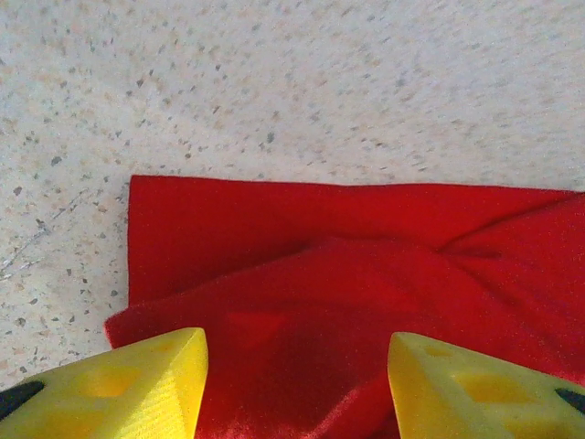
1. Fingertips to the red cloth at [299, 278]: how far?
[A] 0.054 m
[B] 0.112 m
A
